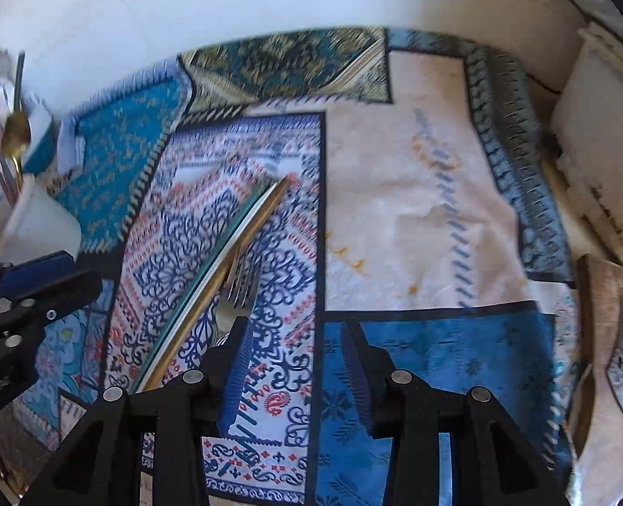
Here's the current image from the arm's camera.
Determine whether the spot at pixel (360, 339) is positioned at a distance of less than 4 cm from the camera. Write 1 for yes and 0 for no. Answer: 0
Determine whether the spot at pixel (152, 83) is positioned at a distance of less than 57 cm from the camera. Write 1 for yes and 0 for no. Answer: 1
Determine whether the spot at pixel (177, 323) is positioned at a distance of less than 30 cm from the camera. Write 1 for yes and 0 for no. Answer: 1
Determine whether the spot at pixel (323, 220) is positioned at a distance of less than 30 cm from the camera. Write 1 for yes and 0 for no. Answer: 1
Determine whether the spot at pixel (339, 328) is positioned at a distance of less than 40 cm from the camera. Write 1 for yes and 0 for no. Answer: 1
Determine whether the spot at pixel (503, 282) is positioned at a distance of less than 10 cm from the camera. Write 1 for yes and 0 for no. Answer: 0
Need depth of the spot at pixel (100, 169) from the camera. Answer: Approximately 24.9 cm.
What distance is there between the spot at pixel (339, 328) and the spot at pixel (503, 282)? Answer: Approximately 12.6 cm.
